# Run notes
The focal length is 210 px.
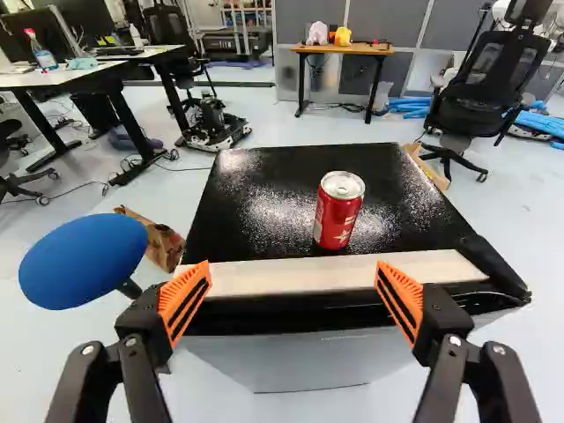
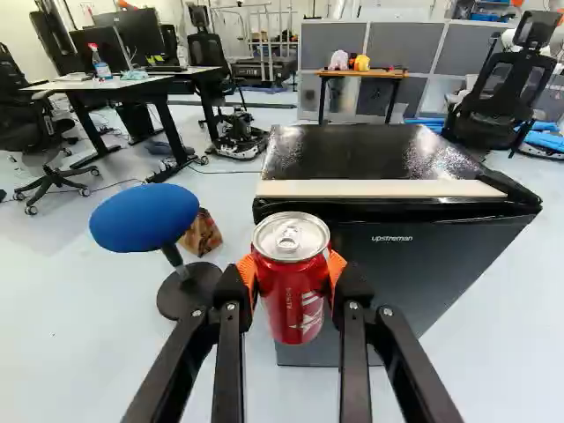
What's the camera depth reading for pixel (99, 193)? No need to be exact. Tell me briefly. About 1.9 meters from the camera.
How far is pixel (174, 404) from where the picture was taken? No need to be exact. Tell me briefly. Looks like 0.1 meters.
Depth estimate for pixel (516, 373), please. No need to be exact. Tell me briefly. Roughly 0.8 meters.
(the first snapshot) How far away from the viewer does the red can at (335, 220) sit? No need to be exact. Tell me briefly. Somewhere near 0.3 meters.
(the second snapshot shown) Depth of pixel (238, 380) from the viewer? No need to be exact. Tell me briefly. Approximately 0.1 meters.
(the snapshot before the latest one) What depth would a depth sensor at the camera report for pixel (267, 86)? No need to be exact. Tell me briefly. 3.7 meters.
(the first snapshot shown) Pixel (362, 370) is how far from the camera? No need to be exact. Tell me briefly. Pixel (362, 370) sits about 0.5 meters away.
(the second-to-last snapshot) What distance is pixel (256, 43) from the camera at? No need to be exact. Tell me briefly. Roughly 4.6 meters.
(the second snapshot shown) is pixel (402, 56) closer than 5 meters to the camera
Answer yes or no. Yes.
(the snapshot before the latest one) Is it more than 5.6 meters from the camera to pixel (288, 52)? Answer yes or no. No.
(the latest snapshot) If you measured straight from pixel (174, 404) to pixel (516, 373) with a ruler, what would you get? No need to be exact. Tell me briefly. The distance is about 1.3 meters.
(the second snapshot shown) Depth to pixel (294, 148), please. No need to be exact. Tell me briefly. Roughly 0.5 meters from the viewpoint.
